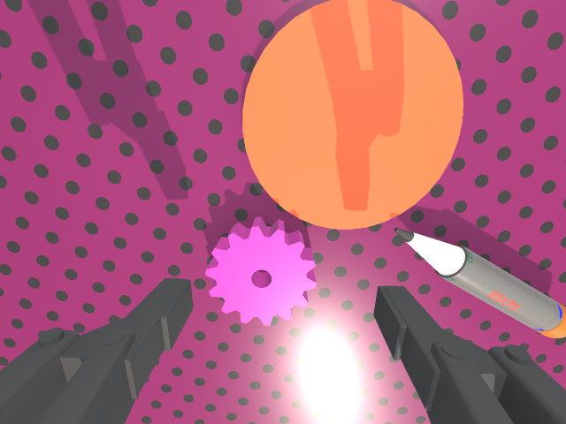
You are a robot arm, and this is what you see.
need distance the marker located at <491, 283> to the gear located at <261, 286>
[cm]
About 9.6 cm.
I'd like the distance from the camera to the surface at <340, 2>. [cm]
About 9.1 cm.
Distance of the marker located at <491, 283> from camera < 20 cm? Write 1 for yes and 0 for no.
1
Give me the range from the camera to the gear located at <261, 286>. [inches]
About 4.4 in.
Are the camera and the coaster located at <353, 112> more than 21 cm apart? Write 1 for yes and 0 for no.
0
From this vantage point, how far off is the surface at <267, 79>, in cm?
About 9.7 cm.
